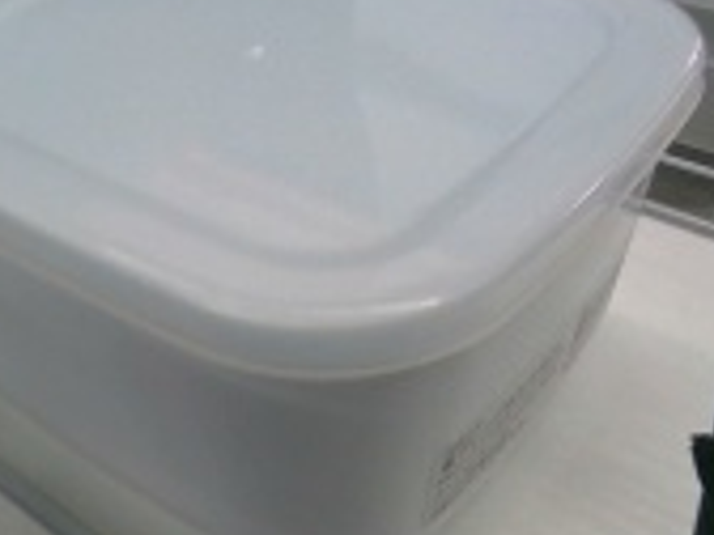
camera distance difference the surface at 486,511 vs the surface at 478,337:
4.4 cm.
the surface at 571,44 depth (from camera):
16.4 cm.
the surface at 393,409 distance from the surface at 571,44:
7.5 cm.
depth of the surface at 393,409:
12.4 cm.
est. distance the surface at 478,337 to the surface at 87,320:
5.9 cm.
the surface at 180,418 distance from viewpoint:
13.6 cm.
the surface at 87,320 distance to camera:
13.9 cm.
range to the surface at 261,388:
12.2 cm.
